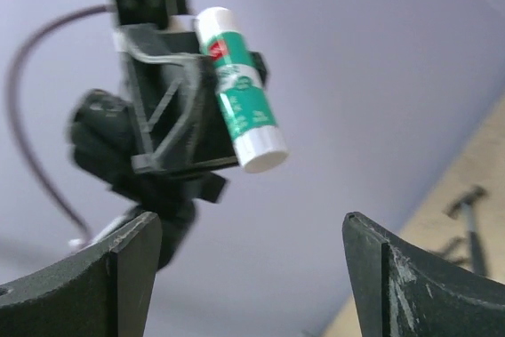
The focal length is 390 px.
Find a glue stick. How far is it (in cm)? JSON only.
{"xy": [260, 148], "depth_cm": 14.9}
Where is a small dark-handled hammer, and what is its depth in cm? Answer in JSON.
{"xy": [461, 205], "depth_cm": 59.5}
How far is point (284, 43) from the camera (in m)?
0.722
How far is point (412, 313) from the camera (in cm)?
8.3
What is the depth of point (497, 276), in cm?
46.8
